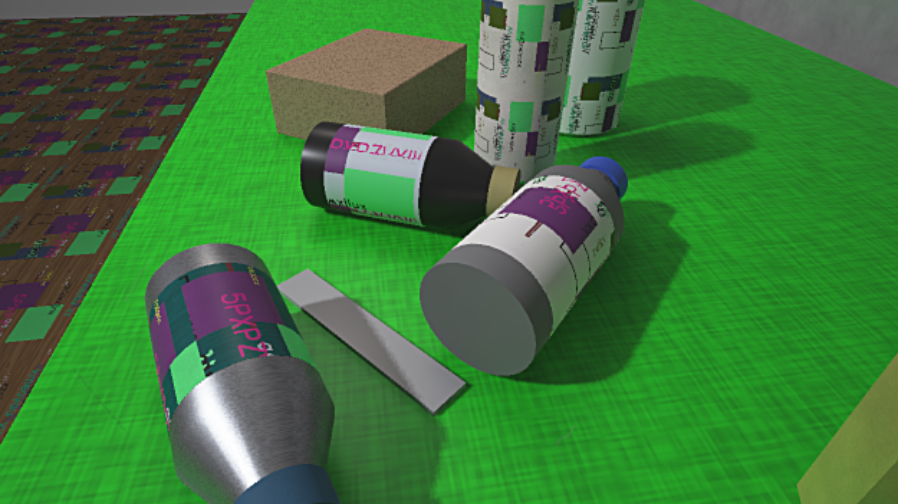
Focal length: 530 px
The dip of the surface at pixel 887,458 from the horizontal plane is 90 degrees.
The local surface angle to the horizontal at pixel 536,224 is 10 degrees.
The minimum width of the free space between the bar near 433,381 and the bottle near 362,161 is 46 mm.
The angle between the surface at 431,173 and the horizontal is 48 degrees.
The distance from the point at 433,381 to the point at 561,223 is 86 mm.
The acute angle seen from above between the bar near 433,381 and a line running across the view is 42 degrees.
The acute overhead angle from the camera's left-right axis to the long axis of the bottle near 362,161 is 16 degrees.
